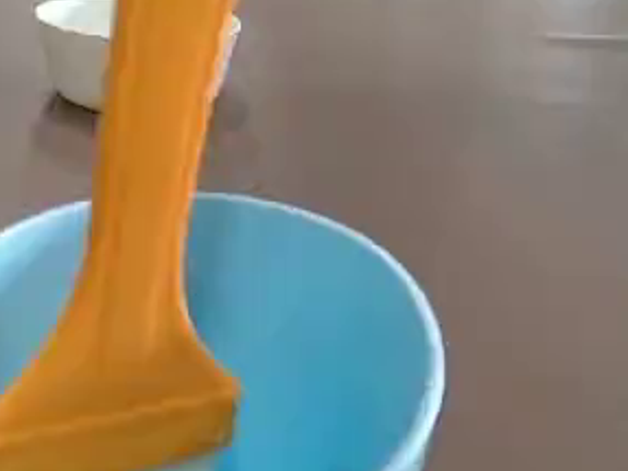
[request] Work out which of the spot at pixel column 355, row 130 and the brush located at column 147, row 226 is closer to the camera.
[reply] Closer: the brush located at column 147, row 226
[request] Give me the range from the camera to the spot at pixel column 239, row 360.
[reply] Maybe 14.3 cm.
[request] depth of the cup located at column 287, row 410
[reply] 14.2 cm or so.
